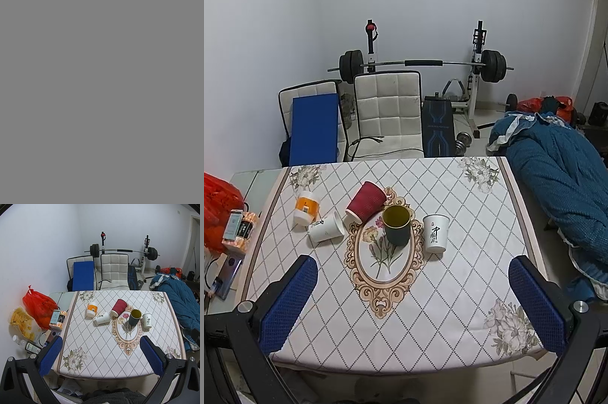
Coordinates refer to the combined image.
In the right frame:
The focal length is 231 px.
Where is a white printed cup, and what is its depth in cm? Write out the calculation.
Position in the image: (435, 233)
Endpoints: (436, 214), (436, 254)
Span in pixels = 254 - 214 = 40 px
Actual span ≈ 10.4 cm
Distance from the camera = focal length · actual span / span in pixels = 231 · 10.4 / 40 = 60.1 cm
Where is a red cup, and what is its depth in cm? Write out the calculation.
Position in the image: (365, 202)
Endpoints: (356, 216), (379, 187)
Span in pixels = √((379 - 356)² + (216 - 187)²) = 37 px
Actual span ≈ 10.2 cm
Distance from the camera = focal length · actual span / span in pixels = 231 · 10.2 / 37 = 63.7 cm
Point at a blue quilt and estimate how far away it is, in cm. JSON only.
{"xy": [575, 199], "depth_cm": 107.0}
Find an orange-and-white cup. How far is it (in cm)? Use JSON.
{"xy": [306, 209], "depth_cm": 61.2}
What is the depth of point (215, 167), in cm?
68.7
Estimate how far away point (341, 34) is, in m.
1.74
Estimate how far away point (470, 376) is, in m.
0.83
